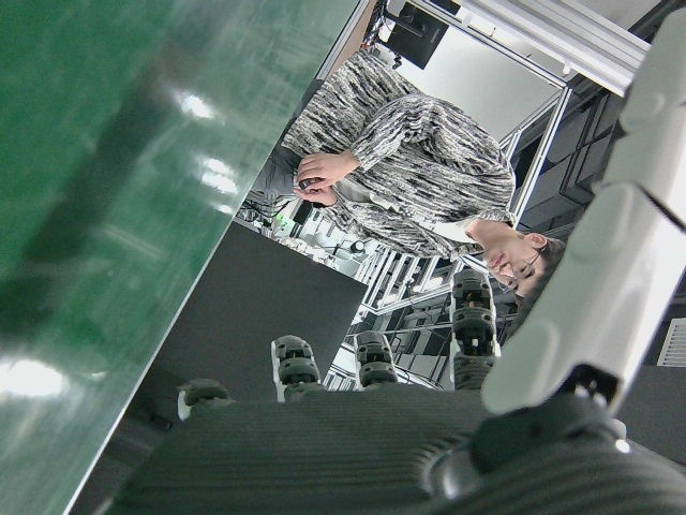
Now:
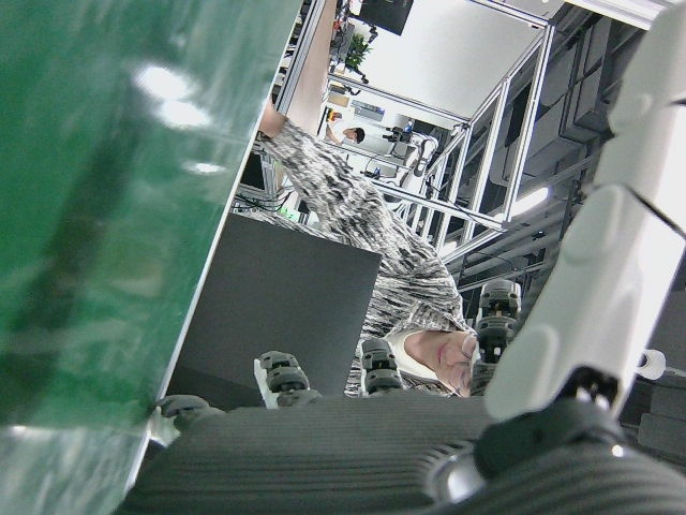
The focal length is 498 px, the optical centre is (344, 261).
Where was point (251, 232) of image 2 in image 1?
[251, 241]
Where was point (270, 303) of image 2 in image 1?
[257, 315]
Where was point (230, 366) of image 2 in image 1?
[207, 371]
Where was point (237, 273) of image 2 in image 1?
[230, 279]
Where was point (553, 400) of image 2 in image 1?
moved
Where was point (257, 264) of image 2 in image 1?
[251, 274]
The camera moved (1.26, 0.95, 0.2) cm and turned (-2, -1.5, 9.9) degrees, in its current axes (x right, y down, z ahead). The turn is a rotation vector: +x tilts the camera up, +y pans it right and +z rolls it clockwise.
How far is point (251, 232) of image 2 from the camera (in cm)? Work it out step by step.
Same point in image 1: (251, 241)
Lens distortion: small
Without the rotation = (251, 241) rotated by (2, 1.5, -9.9) degrees = (261, 239)
Shift in x = 261 - 251 = 10 px
Pixels from centre = 261 - 344 = -83 px
Depth = (focal length * move right - pixels from centre * move ahead) / shift = (498 * 1.26 - (-83) * 0.2) / 10 = (627.48 - (-16.6)) / 10 = 644.08 / 10 = 64.4 cm
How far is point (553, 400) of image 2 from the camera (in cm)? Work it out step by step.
Same point in image 1: it moved, so can't triangulate
Depth: about 12.9 cm
